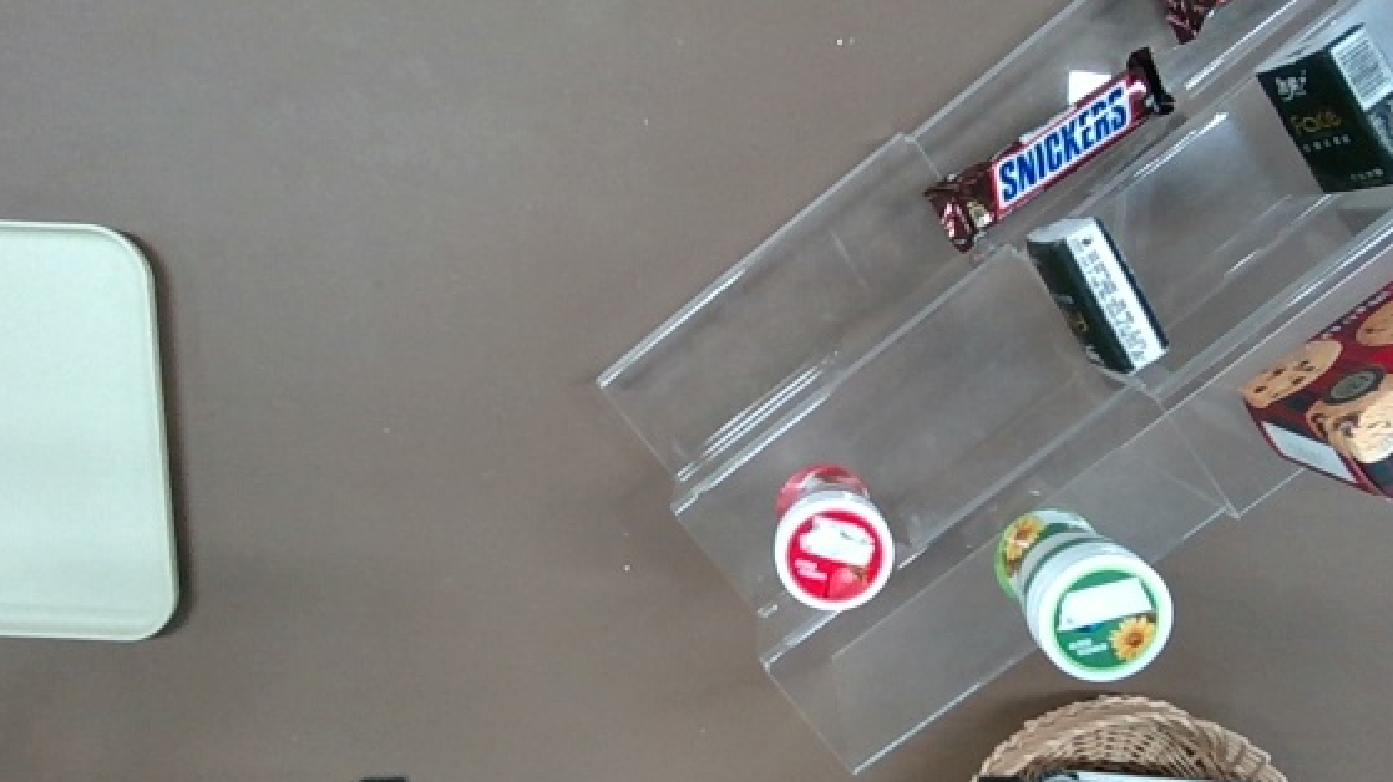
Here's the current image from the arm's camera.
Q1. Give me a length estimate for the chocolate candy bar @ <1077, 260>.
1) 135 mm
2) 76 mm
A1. 2

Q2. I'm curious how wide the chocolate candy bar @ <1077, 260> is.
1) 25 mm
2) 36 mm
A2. 2

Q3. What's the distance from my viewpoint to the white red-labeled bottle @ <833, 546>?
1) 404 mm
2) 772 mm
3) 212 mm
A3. 1

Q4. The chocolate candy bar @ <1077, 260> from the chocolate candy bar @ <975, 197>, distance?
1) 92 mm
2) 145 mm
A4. 1

